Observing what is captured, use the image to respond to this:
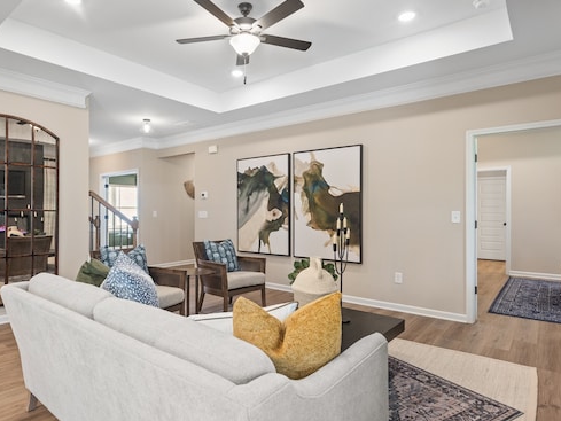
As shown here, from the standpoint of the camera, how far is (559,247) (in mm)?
6365

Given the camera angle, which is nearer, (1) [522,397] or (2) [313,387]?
(2) [313,387]

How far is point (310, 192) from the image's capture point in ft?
16.2

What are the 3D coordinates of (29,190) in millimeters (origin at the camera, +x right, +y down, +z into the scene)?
(-2565, -200, 3669)

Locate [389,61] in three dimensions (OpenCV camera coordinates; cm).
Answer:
(105, -146, 378)

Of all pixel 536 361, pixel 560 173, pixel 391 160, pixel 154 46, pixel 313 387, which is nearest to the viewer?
pixel 313 387

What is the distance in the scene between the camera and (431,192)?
13.7 ft

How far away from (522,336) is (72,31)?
4864 millimetres

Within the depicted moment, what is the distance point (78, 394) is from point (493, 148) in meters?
7.56

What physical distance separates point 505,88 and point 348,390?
3662 millimetres

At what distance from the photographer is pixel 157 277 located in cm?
351

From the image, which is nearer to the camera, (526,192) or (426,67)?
(426,67)

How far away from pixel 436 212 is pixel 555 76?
1568 millimetres

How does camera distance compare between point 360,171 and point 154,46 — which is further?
point 360,171

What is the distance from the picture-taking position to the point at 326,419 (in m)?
1.07

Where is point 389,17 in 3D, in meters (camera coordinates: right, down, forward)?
(0.91, -1.62, 3.26)

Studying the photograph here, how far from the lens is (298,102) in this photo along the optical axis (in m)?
4.74

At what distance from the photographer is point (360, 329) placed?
232 cm

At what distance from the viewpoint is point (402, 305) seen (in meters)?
4.33

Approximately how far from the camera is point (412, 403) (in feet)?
7.57

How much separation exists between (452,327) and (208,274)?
2.45 meters

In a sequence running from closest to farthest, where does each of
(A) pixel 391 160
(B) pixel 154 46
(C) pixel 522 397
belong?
(C) pixel 522 397, (B) pixel 154 46, (A) pixel 391 160

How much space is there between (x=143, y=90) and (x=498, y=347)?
4229 mm
